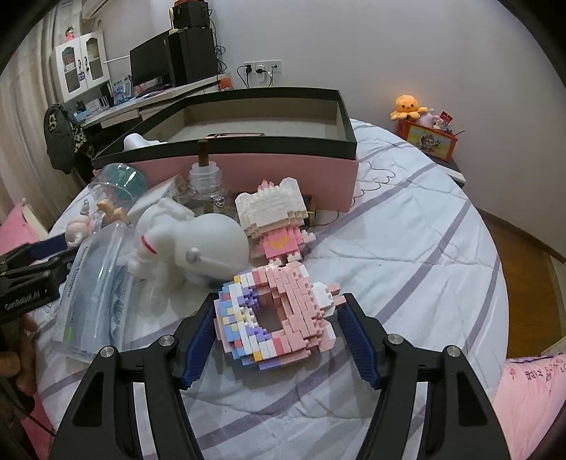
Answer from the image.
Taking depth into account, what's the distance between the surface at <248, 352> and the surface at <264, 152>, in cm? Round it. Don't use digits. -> thirteen centimetres
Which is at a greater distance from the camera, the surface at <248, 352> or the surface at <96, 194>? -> the surface at <96, 194>
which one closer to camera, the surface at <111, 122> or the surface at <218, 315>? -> the surface at <218, 315>
